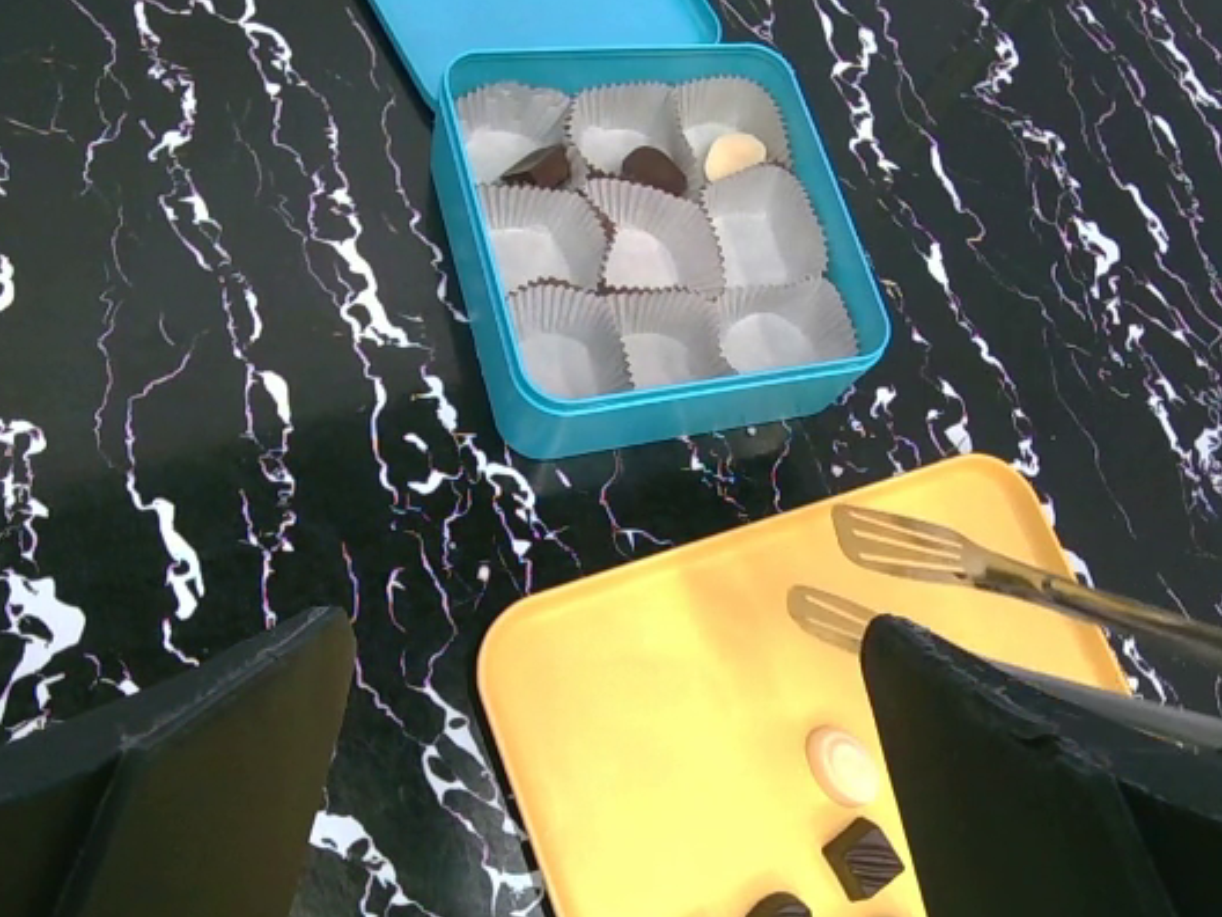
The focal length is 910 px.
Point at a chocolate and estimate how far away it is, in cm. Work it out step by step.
Location: (864, 862)
Endpoints: (838, 877), (888, 840)
Size in pixels = sqrt((888 - 838)^2 + (877 - 840)^2) = 62 px
Actual size: about 2.7 cm
Distance = focal length * actual size / size in pixels = 910 * 2.7 / 62 = 39.6 cm
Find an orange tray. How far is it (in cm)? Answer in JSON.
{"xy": [653, 688], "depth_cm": 40.0}
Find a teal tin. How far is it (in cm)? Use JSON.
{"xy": [572, 26], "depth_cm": 50.6}
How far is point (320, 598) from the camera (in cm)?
37.9
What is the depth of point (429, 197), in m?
0.451
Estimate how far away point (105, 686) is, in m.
0.348
